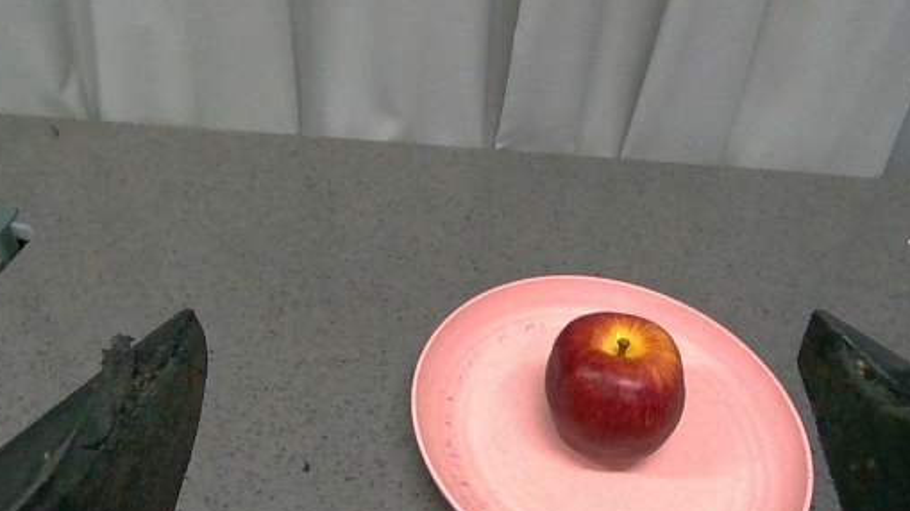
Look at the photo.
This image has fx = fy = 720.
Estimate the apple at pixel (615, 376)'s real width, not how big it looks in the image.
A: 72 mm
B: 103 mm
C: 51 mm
A
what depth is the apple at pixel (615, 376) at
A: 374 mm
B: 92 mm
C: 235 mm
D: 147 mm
A
